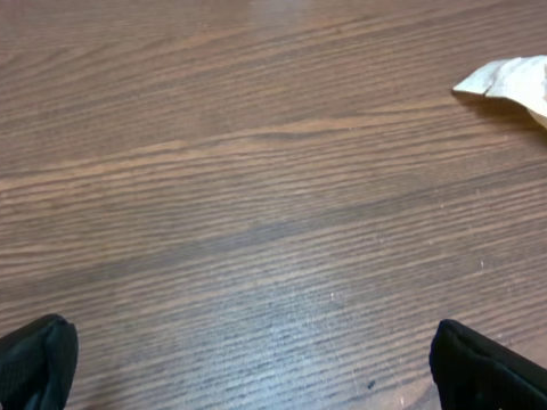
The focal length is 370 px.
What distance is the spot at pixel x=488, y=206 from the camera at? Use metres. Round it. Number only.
0.22
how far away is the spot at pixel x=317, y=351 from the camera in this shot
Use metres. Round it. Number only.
0.16
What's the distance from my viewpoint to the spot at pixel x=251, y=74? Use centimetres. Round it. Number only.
27
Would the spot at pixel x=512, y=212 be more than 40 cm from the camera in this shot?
No
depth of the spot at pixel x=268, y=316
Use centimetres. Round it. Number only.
17
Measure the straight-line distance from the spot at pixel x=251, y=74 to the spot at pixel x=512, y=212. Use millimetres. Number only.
191
